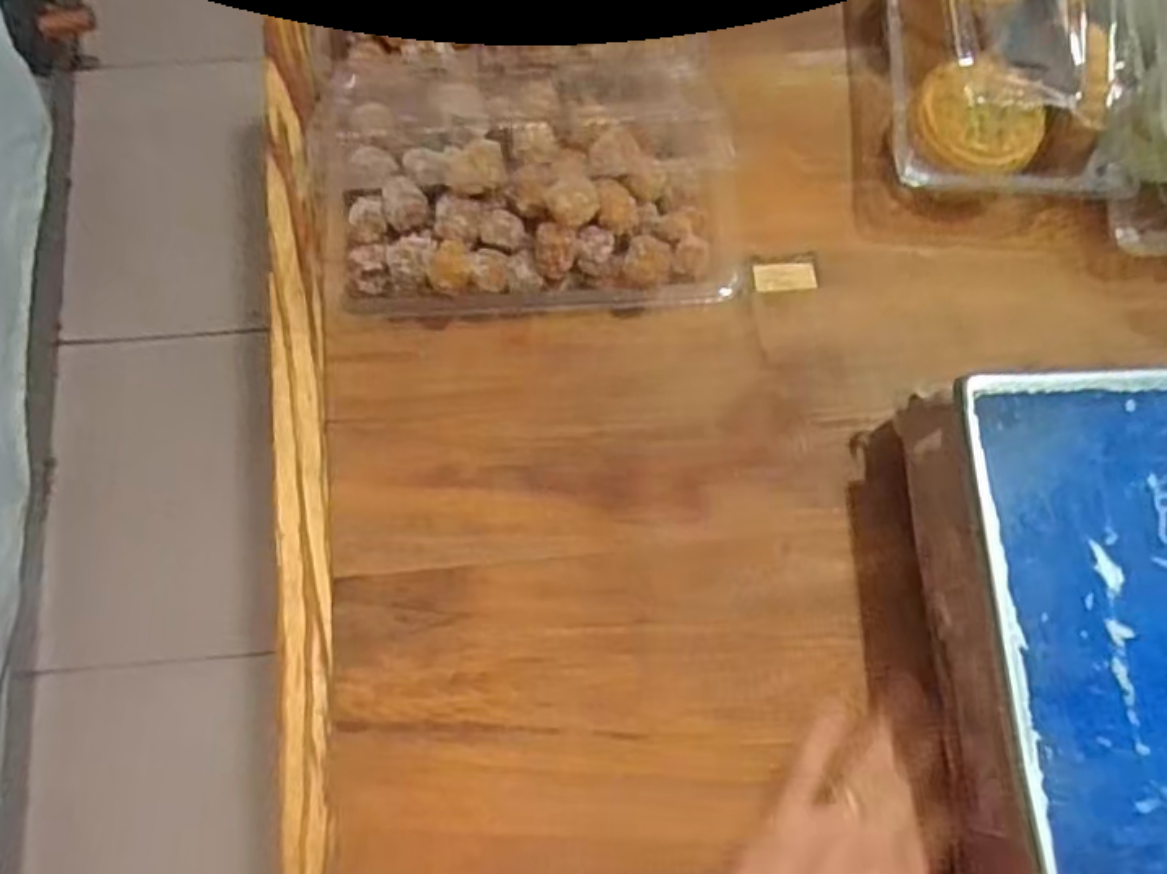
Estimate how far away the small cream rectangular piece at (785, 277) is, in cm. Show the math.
Edges: (752, 279), (816, 274)
Real size ≈ 3.5 cm
Size in pixels = √((816 − 752)² + (279 − 274)²) = 64 px
Focal length ≈ 950 px
Depth = focal length × real size / size in pixels = 950 × 3.5 / 64 = 52.0 cm
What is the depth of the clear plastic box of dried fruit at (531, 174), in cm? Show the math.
Edges: (324, 190), (726, 169)
Real size ≈ 21.0 cm
Size in pixels = √((726 − 324)² + (190 − 169)²) = 403 px
Depth = focal length × real size / size in pixels = 950 × 21.0 / 403 = 49.5 cm
